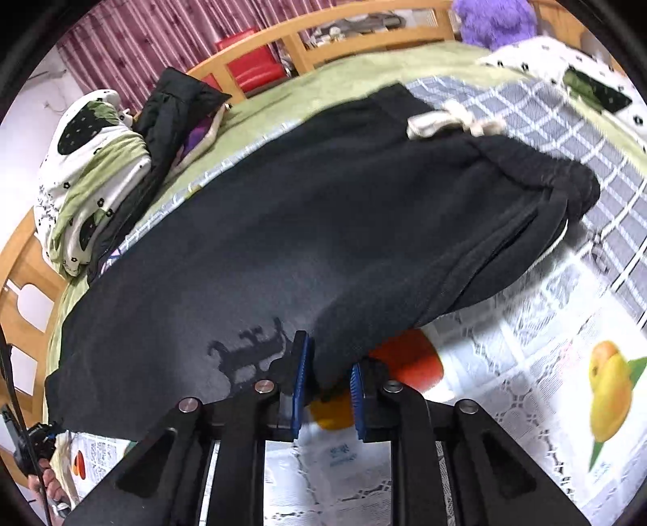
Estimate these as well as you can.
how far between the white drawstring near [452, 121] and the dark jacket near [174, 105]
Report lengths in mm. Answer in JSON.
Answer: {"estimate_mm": 667}
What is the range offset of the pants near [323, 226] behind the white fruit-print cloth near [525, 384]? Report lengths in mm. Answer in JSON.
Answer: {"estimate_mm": 81}
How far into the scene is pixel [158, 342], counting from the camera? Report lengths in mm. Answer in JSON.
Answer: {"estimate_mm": 183}
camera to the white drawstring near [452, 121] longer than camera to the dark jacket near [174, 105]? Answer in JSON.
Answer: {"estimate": false}
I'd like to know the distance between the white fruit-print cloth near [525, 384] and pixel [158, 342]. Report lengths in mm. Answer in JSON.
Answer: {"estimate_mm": 278}
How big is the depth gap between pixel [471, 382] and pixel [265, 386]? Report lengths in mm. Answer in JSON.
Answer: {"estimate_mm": 33}
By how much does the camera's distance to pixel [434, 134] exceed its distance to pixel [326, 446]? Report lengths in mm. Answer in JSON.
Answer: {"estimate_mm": 78}
